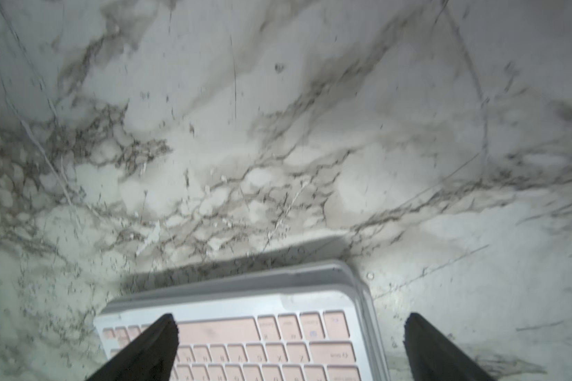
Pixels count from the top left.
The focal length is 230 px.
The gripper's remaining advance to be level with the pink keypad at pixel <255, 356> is 1.9 inches.
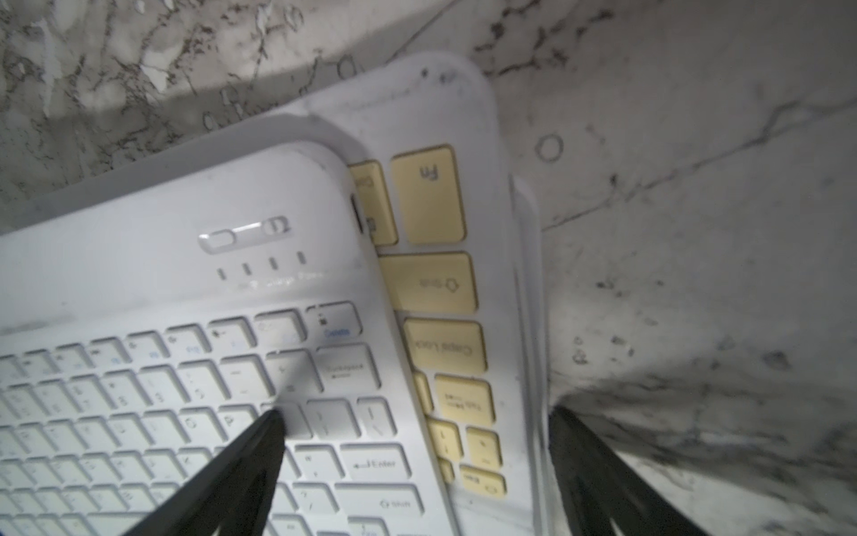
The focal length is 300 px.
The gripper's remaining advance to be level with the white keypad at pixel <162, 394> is 0.4 inches.
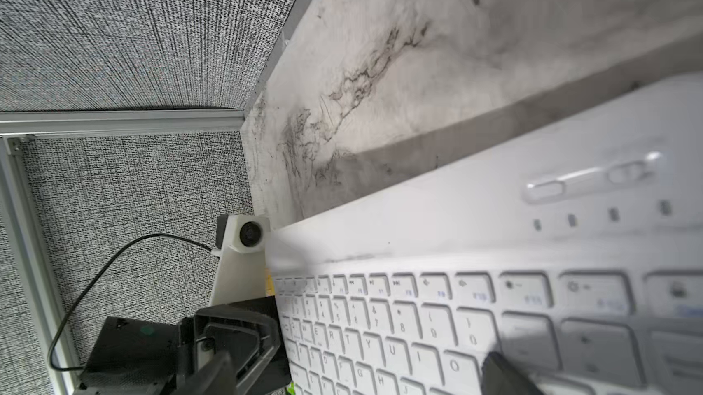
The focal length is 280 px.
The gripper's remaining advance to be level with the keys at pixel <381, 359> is 1.1 inches.
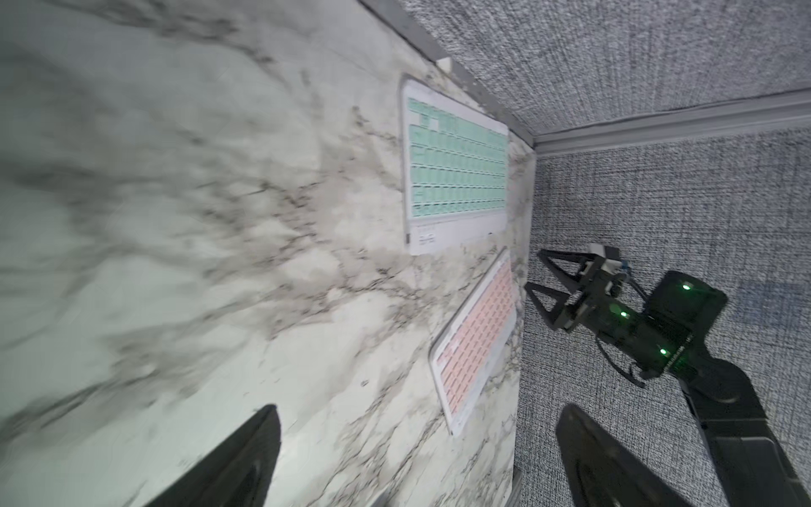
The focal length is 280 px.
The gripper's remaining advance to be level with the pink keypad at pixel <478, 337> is 10.4 inches.
